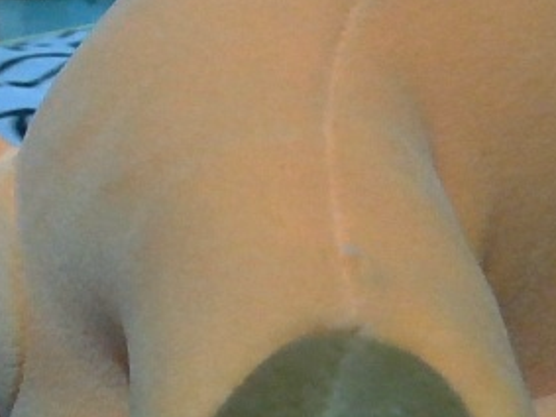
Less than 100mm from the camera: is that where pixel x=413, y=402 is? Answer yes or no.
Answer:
yes
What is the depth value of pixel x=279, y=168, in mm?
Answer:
82mm
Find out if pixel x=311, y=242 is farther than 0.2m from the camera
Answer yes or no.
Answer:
no
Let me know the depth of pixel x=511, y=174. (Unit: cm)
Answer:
11.0cm
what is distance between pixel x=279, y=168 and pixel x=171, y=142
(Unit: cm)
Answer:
1.7cm
